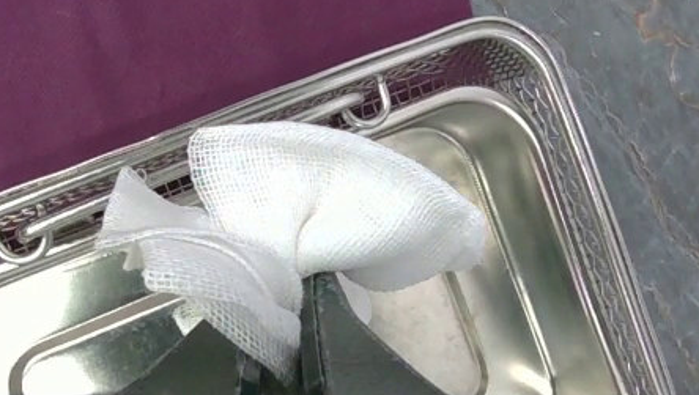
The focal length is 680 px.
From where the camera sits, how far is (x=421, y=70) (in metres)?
0.226

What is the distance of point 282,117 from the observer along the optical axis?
20.5cm

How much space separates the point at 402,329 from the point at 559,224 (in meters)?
0.075

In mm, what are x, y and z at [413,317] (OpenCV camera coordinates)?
(25, 49, 281)

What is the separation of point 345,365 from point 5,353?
0.199 meters

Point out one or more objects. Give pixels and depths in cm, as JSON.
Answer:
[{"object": "steel tray", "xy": [526, 304], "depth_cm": 29.6}]

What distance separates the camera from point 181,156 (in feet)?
0.644

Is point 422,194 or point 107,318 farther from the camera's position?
point 107,318

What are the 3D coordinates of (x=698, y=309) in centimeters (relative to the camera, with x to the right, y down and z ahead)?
(16.2, 5.2, 33.1)

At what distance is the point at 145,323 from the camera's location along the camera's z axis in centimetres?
25.4

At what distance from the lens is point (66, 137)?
0.816ft

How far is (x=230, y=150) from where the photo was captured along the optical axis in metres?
0.134

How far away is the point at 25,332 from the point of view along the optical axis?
23.9 centimetres

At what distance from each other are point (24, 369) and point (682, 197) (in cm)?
29.4

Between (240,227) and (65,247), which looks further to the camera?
(65,247)

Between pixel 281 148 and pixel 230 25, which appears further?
pixel 230 25

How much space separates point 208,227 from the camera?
0.134 metres

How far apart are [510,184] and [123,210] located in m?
0.171
